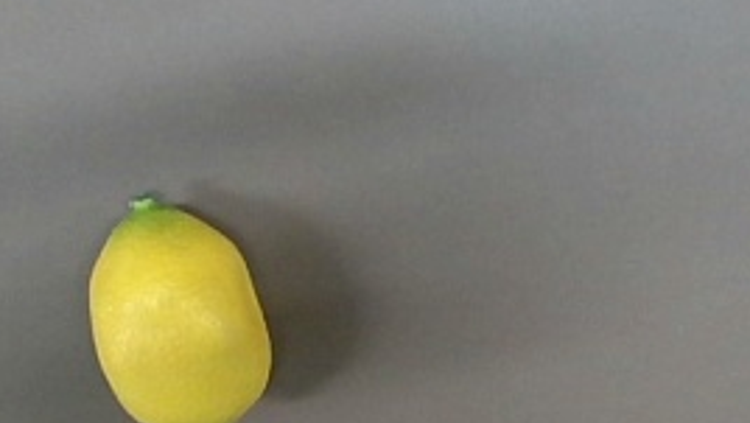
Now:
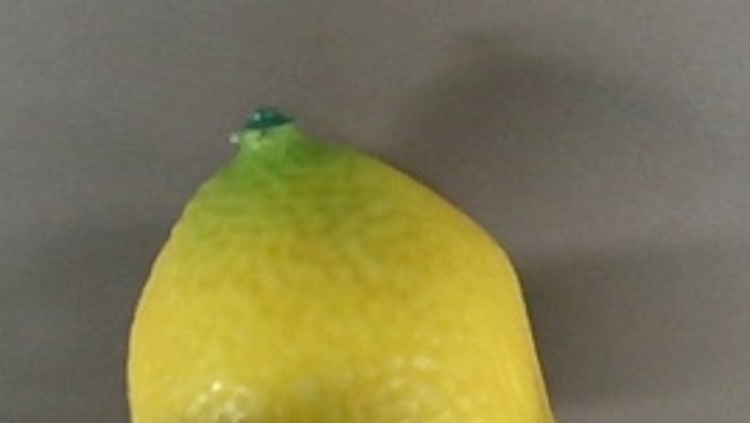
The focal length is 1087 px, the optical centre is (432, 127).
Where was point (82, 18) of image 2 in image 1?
[21, 170]
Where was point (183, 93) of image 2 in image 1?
[67, 202]
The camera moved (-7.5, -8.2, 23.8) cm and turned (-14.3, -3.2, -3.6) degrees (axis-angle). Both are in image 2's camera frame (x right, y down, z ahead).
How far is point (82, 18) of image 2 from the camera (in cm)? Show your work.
Match in image 1: (21, 170)
Lens distortion: small
Without the rotation = (21, 170) rotated by (14.3, 3.2, 3.6) degrees = (87, -127)
Parallax in y = -127 - 18 = -145 px
Pixels from centre = -127 - 127 = -254 px
Depth = (focal length * move down - pixels from centre * move ahead) / parallax = (1087 * (-8.2) - (-254) * 23.8) / (-145) = (-8913.4 - (-6045.2)) / (-145) = -2868.2 / (-145) = 19.8 cm
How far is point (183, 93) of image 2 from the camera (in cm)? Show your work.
Match in image 1: (67, 202)
Lens distortion: small
Without the rotation = (67, 202) rotated by (14.3, 3.2, 3.6) degrees = (133, -92)
Parallax in y = -92 - 93 = -185 px
Pixels from centre = -92 - 127 = -219 px
Depth = (focal length * move down - pixels from centre * move ahead) / parallax = (1087 * (-8.2) - (-219) * 23.8) / (-185) = (-8913.4 - (-5212.2)) / (-185) = -3701.2 / (-185) = 20.0 cm
